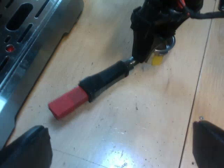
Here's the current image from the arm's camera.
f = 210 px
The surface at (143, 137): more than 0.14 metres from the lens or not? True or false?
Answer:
true
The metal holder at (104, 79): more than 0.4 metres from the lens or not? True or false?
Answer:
false
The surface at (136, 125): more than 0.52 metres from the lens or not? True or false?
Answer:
false
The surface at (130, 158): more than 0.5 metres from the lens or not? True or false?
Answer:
false
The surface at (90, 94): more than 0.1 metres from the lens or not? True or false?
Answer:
true
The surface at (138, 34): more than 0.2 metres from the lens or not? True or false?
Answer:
true
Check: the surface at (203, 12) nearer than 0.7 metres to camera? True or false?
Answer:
true
